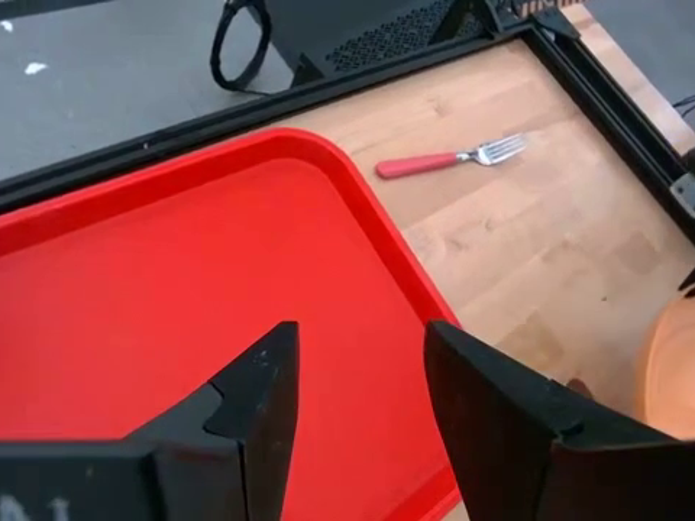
Going straight from the spot at pixel 561,177 to the pink-handled fork at pixel 455,155 covers 15 cm.
Between the pink-handled fork at pixel 455,155 and the spot at pixel 374,375, the lens is nearest to the spot at pixel 374,375.
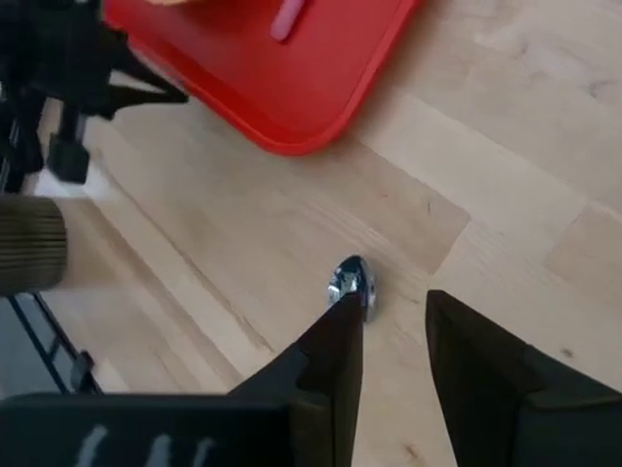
Going straight from the spot at pixel 401,432 to the spoon at pixel 350,275 covers 12 cm.
